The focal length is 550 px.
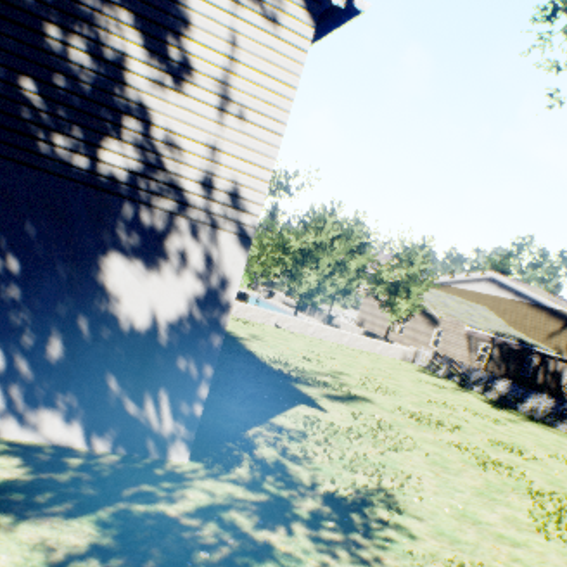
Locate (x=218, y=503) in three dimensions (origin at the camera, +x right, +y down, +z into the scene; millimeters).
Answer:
(-871, 2987, 7141)

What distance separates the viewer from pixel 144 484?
7.07m

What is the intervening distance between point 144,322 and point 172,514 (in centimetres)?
266

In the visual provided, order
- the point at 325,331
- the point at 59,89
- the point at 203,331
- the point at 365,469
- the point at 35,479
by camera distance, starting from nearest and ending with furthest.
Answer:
the point at 35,479, the point at 59,89, the point at 203,331, the point at 365,469, the point at 325,331

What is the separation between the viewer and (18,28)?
6870 millimetres

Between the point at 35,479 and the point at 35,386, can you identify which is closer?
the point at 35,479

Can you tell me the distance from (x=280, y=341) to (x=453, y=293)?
3683cm

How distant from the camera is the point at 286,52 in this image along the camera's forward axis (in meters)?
8.04

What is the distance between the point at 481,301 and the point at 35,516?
53574 millimetres

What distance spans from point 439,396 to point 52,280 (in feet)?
66.1

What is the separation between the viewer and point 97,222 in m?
7.41

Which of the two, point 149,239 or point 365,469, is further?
point 365,469

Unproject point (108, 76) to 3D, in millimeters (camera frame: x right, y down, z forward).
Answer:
(-2180, -2510, 7271)

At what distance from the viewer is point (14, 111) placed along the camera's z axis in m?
6.94

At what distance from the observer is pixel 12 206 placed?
23.1 ft

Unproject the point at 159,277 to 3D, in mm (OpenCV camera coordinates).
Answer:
(-1716, -36, 7775)

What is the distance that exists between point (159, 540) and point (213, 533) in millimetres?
734

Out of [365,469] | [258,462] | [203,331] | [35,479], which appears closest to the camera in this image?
[35,479]

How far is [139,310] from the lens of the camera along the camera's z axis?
25.3ft

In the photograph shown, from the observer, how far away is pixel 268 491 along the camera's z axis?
803cm

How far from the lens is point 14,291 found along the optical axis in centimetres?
714

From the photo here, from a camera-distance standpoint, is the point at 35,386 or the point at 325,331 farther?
the point at 325,331

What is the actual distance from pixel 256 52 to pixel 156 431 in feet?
18.0
